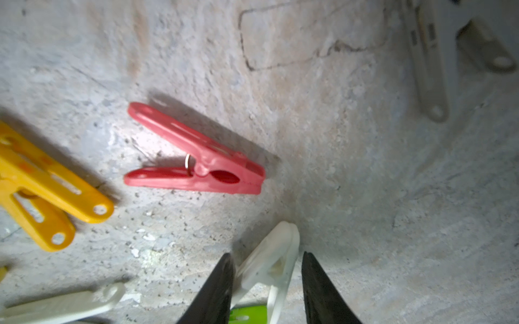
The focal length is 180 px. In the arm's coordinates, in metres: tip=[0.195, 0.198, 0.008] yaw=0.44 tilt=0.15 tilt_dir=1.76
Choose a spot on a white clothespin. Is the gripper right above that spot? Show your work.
White clothespin: at (272, 263)
Where the gripper would land: (264, 264)
Offset right in the picture ≈ 0.004 m
Offset up in the picture ≈ 0.003 m
Picture right, in the arm's axes = (cos(yaw), sin(yaw)) = (cos(0.44), sin(0.44)) = (0.905, 0.426)
Picture up, in the arm's axes = (-sin(yaw), cos(yaw)) = (-0.426, 0.905)
Move = offset right × picture right + offset up × picture up = 0.004 × (0.905, 0.426) + 0.003 × (-0.426, 0.905) = (0.002, 0.004) m
Goal = tip + move = (0.195, 0.198) + (0.002, 0.004) = (0.197, 0.202) m
Distance to move = √(0.002² + 0.004²) = 0.004 m
Lined up (within 0.02 m)? 0.004 < 0.02, so yes
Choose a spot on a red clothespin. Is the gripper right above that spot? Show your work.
Red clothespin: at (202, 165)
Where the gripper would land: (264, 264)
Offset right in the picture ≈ -0.025 m
Offset up in the picture ≈ 0.054 m
Picture right, in the arm's axes = (cos(yaw), sin(yaw)) = (cos(0.44), sin(0.44)) = (0.905, 0.426)
Picture up, in the arm's axes = (-sin(yaw), cos(yaw)) = (-0.426, 0.905)
Move = offset right × picture right + offset up × picture up = -0.025 × (0.905, 0.426) + 0.054 × (-0.426, 0.905) = (-0.046, 0.038) m
Goal = tip + move = (0.195, 0.198) + (-0.046, 0.038) = (0.149, 0.236) m
Distance to move = √((-0.046)² + 0.038²) = 0.060 m
Lined up (within 0.02 m)? 0.060 ≥ 0.02, so no
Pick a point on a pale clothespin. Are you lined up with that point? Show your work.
Pale clothespin: at (429, 56)
Where the gripper would land: (264, 264)
Offset right in the picture ≈ 0.062 m
Offset up in the picture ≈ 0.091 m
Picture right, in the arm's axes = (cos(yaw), sin(yaw)) = (cos(0.44), sin(0.44)) = (0.905, 0.426)
Picture up, in the arm's axes = (-sin(yaw), cos(yaw)) = (-0.426, 0.905)
Move = offset right × picture right + offset up × picture up = 0.062 × (0.905, 0.426) + 0.091 × (-0.426, 0.905) = (0.017, 0.109) m
Goal = tip + move = (0.195, 0.198) + (0.017, 0.109) = (0.212, 0.307) m
Distance to move = √(0.017² + 0.109²) = 0.110 m
Lined up (within 0.02 m)? 0.110 ≥ 0.02, so no
